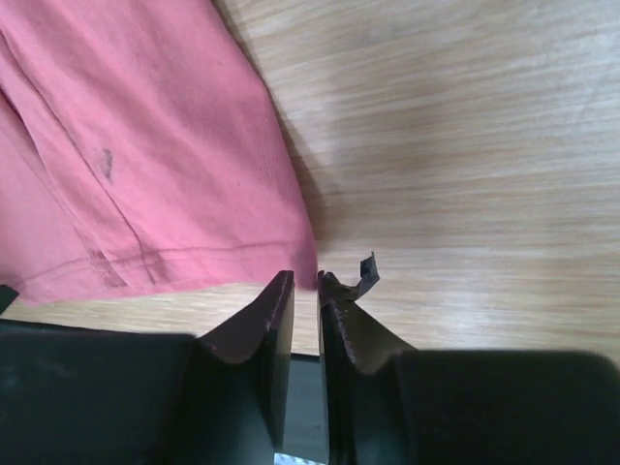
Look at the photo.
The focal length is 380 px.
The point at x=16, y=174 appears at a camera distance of 8.9 inches.
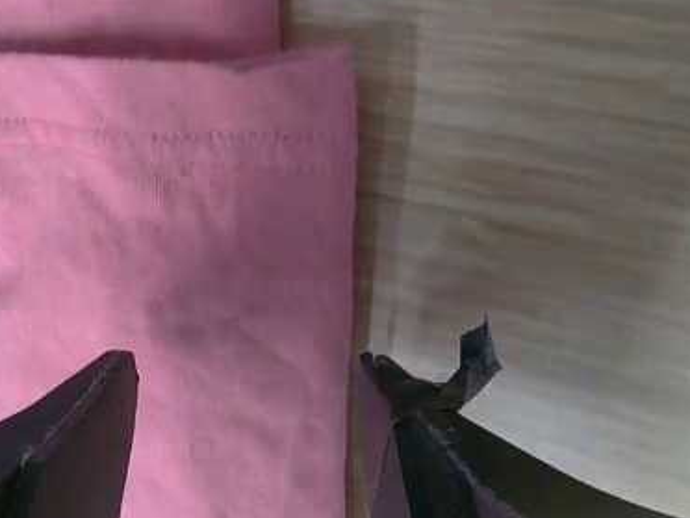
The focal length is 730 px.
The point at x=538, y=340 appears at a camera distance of 5.8 inches.
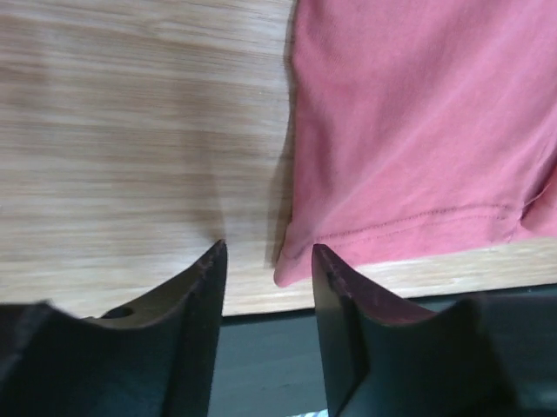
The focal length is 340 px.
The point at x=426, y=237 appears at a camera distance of 7.2 inches.
